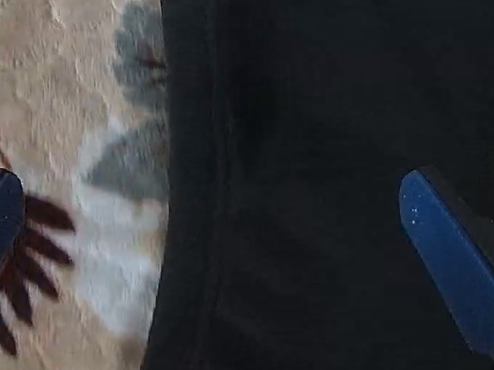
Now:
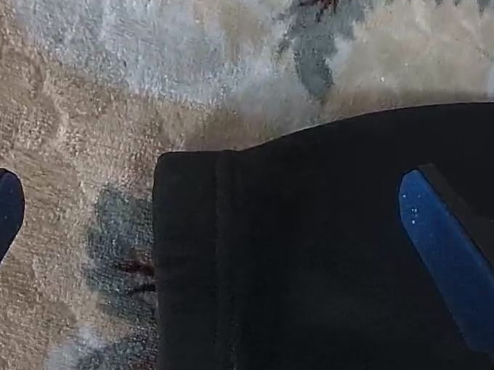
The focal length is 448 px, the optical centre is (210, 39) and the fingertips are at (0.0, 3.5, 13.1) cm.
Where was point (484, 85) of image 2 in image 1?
out of view
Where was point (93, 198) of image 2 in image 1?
[120, 11]
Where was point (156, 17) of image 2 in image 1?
out of view
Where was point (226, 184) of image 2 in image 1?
[215, 9]
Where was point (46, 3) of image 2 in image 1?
out of view
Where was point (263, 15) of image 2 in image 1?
out of view
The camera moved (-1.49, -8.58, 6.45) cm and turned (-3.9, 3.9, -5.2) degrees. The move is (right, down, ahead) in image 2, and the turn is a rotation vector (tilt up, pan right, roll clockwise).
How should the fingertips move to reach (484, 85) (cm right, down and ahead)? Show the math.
In image 1: out of view, so can't triangulate
Depth by eye ≈ 19.0 cm
Right of the camera ≈ 13.5 cm
Down from the camera ≈ 2.3 cm
Offset = (right, down, depth) - fingertips = (13.5, 2.3, 19.0) - (0.0, 3.5, 13.1) = (13.5, -1.2, 5.9) cm
Is that point where the fingertips would close? no
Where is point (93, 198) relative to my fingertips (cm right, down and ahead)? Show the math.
In image 1: (120, 11)
Lens distortion: large, but it has little effect on this depth
Without the rotation = (120, 11) rotated by (3.9, -3.9, 5.2) degrees = (91, -30)
Disparity in y = -30 - 198 = -228 px
Pixels from centre = -30 - 39 = -69 px
Depth = (focal length × move down - pixels from centre × move ahead) / disparity = (448 × (-8.58) - (-69) × 6.45) / (-228) = (-3843.84 - (-445.05)) / (-228) = -3398.79 / (-228) = 14.9 cm
Right of the camera ≈ -4.2 cm
Down from the camera ≈ 5.7 cm
Offset = (right, down, depth) - fingertips = (-4.2, 5.7, 14.9) - (0.0, 3.5, 13.1) = (-4.2, 2.2, 1.8) cm
Is that point where the fingertips would close? no
